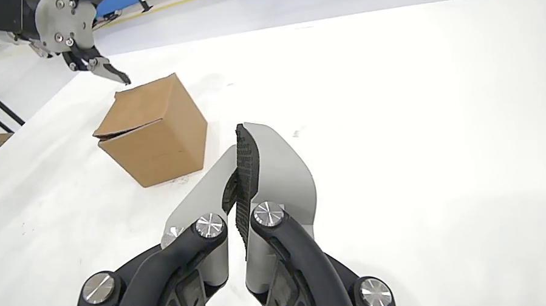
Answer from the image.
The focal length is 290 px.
Question: In this image, is the cardboard carton near (x=153, y=130) narrower than 0.06 m?
Answer: nope

Question: In this picture, how far from the camera is the cardboard carton near (x=153, y=130), in meters? A rough figure will do. Leave out the unit.
Answer: 0.29

